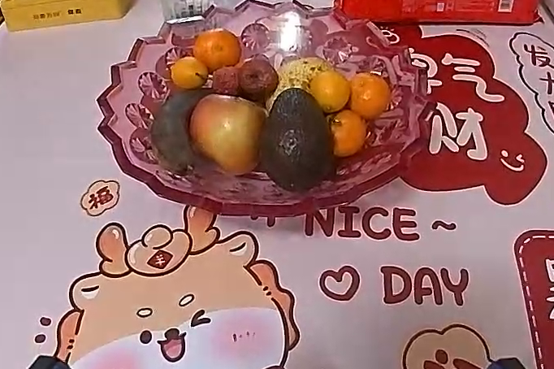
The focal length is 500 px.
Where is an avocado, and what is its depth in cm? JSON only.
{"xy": [295, 136], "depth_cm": 36.4}
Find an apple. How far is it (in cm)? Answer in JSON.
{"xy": [222, 124], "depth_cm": 37.8}
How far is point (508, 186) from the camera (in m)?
0.42
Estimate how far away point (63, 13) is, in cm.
58.4
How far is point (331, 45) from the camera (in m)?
0.47
